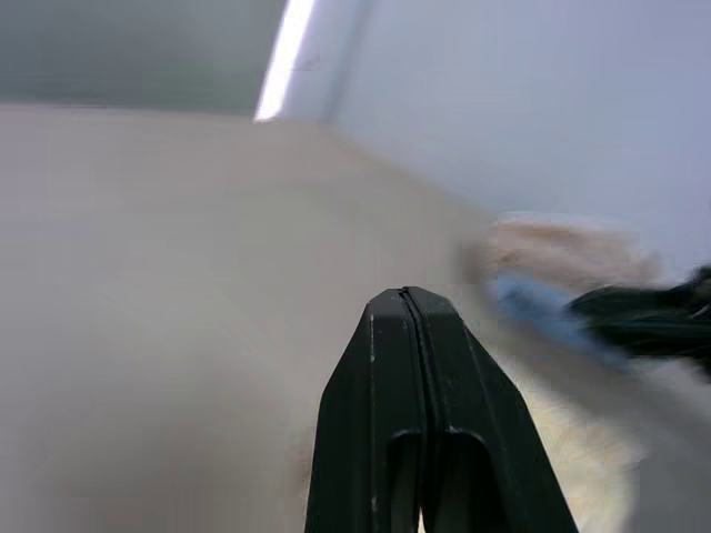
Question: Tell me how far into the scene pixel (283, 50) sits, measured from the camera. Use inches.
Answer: 32

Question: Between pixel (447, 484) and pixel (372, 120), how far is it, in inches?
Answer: 33

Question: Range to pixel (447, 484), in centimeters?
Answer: 6

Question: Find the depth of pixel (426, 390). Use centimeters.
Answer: 6

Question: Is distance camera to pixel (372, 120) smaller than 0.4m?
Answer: No.

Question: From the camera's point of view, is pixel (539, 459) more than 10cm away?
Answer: No.

